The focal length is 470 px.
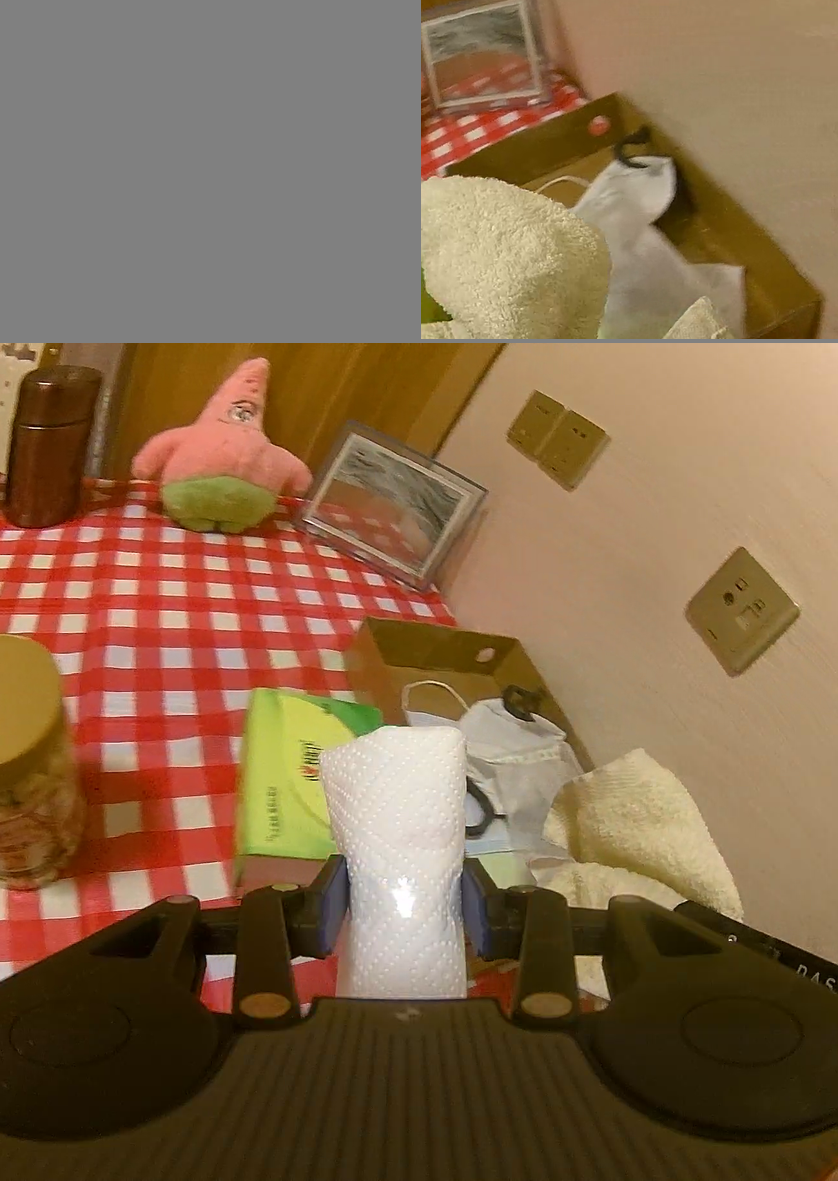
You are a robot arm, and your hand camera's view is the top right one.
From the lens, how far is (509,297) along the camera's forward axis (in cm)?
12.8

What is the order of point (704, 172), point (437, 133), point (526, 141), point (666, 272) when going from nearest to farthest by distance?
1. point (666, 272)
2. point (704, 172)
3. point (526, 141)
4. point (437, 133)

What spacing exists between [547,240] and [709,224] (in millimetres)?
297

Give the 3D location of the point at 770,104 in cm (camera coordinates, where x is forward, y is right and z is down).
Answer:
(27.3, 8.5, -4.0)

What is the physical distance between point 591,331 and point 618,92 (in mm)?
438

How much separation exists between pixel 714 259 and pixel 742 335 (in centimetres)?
8.1

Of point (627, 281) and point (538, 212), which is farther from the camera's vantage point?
point (627, 281)

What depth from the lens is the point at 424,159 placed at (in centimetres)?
64.5

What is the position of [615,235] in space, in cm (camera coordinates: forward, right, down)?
(34.3, -1.0, 4.8)

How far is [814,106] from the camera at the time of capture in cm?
23.1

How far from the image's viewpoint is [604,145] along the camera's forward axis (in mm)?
561

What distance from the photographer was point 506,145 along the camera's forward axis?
506mm

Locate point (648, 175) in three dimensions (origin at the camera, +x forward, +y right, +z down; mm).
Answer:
(458, 19, 5)

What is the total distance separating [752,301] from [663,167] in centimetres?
14.7

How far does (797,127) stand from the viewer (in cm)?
25.4

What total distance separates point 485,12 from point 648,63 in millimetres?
330

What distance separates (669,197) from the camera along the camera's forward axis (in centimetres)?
42.3

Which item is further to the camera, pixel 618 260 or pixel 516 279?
pixel 618 260

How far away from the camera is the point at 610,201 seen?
1.184ft

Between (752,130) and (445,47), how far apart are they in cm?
54.1

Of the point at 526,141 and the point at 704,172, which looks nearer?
the point at 704,172

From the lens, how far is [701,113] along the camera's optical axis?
373mm

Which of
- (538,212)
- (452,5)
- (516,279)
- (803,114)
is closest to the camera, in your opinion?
(516,279)
